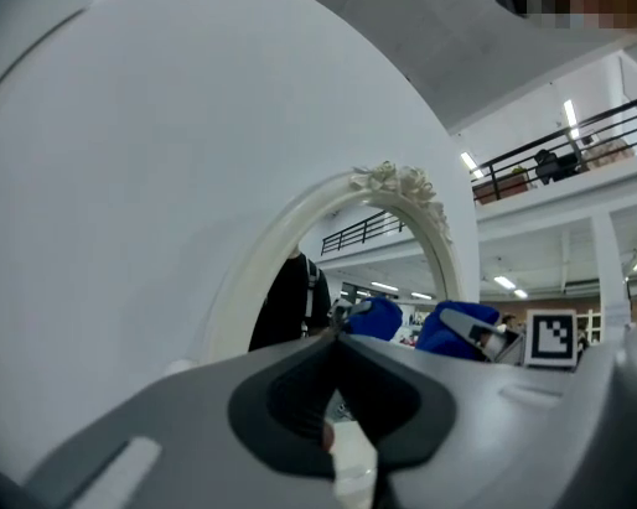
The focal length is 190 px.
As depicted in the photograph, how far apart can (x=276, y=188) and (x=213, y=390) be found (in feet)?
0.76

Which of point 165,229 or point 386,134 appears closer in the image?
point 165,229

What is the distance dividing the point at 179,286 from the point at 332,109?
397mm

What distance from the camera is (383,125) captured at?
0.38 meters

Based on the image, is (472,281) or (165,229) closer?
(165,229)

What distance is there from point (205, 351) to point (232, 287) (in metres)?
0.07

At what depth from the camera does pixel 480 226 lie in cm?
206.5

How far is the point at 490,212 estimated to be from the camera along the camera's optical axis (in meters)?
1.89

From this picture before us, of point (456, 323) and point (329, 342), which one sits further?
point (456, 323)

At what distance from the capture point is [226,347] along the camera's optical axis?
17.8cm

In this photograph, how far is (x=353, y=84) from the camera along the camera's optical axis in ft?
1.22

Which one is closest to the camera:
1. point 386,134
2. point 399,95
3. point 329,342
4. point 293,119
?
point 329,342

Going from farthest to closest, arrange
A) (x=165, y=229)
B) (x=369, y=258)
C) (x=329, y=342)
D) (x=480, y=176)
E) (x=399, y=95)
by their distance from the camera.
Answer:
(x=369, y=258), (x=480, y=176), (x=399, y=95), (x=165, y=229), (x=329, y=342)

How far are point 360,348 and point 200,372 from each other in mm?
75

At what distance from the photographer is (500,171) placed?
1972mm

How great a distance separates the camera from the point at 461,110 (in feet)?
7.96

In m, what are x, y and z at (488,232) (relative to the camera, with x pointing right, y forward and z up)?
(2.304, 1.956, 0.277)

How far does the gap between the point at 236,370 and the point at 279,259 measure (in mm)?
152

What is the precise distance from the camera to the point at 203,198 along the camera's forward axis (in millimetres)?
203

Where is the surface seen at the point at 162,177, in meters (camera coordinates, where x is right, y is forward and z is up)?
(-0.192, 0.184, 0.091)

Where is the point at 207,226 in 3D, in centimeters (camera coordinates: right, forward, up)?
(-13.2, 20.4, 3.3)

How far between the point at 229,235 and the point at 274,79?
308 mm

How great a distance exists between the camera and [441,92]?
8.126 ft
